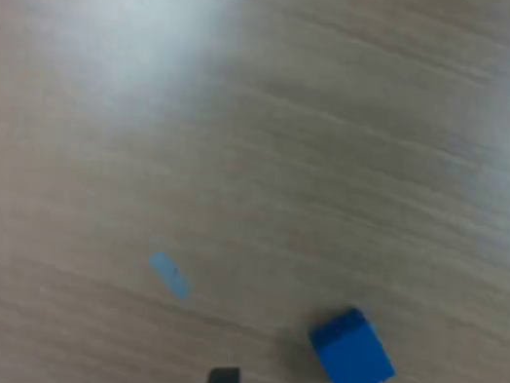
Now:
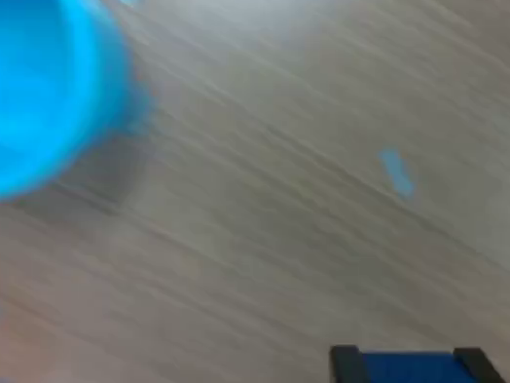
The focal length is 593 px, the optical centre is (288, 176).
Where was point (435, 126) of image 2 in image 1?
[192, 217]
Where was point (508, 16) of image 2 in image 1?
[235, 93]
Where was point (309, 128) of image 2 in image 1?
[56, 249]
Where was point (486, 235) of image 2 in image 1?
[274, 317]
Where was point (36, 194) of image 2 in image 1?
out of view
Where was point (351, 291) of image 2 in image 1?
out of view
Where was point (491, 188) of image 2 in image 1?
[267, 267]
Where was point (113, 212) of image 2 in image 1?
out of view
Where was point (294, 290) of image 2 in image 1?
out of view
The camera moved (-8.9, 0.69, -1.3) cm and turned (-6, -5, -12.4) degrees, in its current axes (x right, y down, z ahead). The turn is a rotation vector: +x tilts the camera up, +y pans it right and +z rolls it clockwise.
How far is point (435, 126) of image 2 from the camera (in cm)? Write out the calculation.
Match in image 1: (192, 217)
Lens distortion: small
Without the rotation = (192, 217) rotated by (6, 5, 12.4) degrees = (244, 139)
Disparity in x = 244 - 435 = -191 px
Pixels from centre = 244 - 288 = -44 px
Depth = (focal length * move right - pixels from centre * move ahead) / disparity = (593 * (-8.9) - (-44) * (-1.3)) / (-191) = (-5277.7 - 57.2) / (-191) = -5334.9 / (-191) = 27.9 cm
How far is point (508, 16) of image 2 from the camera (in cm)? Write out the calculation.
Match in image 1: (235, 93)
Lens distortion: small
Without the rotation = (235, 93) rotated by (6, 5, 12.4) degrees = (312, 25)
Disparity in x = 312 - 508 = -196 px
Pixels from centre = 312 - 288 = 24 px
Depth = (focal length * move right - pixels from centre * move ahead) / disparity = (593 * (-8.9) - 24 * (-1.3)) / (-196) = (-5277.7 - (-31.2)) / (-196) = -5246.5 / (-196) = 26.8 cm
